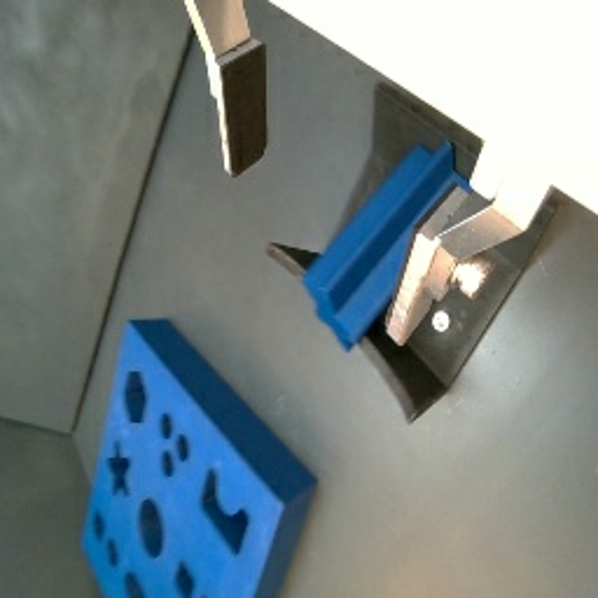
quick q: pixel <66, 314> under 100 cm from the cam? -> Yes.
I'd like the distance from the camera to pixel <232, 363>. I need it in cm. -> 36.3 cm.
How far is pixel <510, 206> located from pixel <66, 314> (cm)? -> 53.5 cm.
